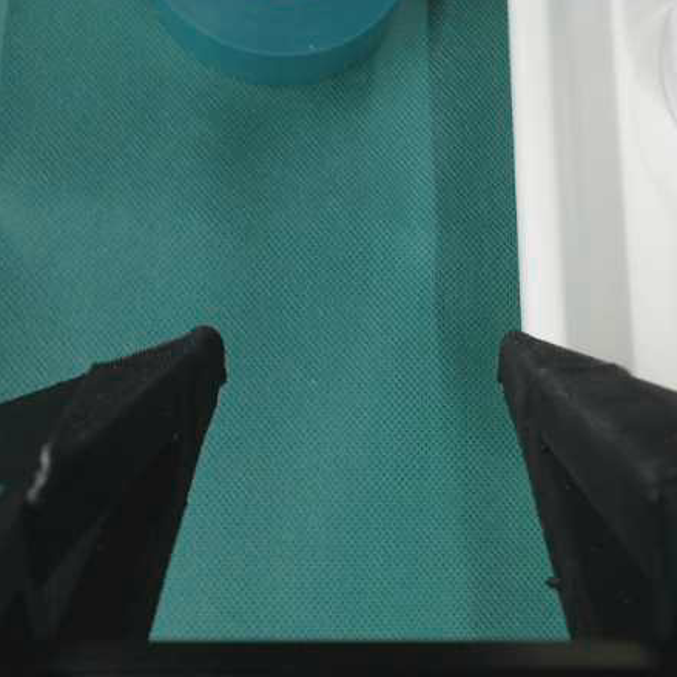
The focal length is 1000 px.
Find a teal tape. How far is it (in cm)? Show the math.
Pixel: (255, 33)
Opposite edges: (161, 10), (392, 10)
Apparent size = 392 - 161 = 231 px
True size ≈ 6.0 cm
Depth = focal length * true size / apparent size = 1000 * 6.0 / 231 = 26.0 cm
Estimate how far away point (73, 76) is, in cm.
26.5
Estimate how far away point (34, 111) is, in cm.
26.2
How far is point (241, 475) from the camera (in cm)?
25.2
